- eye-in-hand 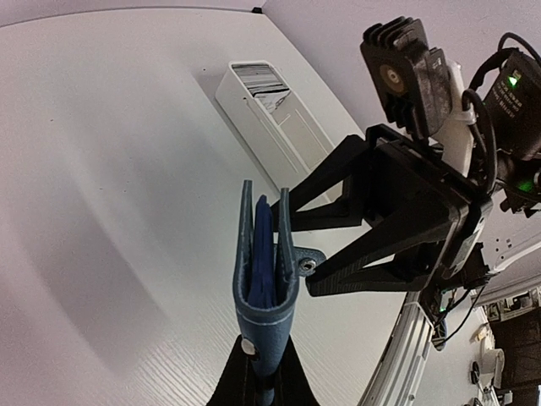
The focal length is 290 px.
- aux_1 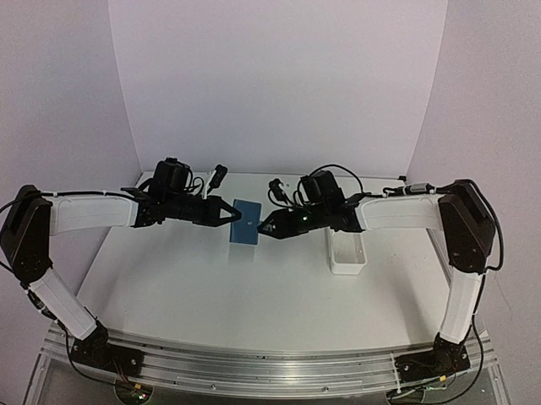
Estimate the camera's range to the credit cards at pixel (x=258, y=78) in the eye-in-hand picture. Roughly 39.3cm.
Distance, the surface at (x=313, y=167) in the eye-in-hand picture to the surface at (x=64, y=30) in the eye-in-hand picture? Roughly 43.5cm.
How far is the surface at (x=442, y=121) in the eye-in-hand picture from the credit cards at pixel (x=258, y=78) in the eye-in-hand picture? Roughly 32.1cm.
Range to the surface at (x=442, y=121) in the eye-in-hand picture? Roughly 11.8cm.
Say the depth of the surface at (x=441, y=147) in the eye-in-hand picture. Roughly 14.7cm.
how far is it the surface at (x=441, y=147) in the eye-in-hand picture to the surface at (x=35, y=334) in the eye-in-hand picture Roughly 32.5cm.
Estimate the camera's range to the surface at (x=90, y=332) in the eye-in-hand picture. Roughly 19.6cm.
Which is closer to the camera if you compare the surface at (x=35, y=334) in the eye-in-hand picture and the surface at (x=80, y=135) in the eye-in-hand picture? The surface at (x=35, y=334) in the eye-in-hand picture.
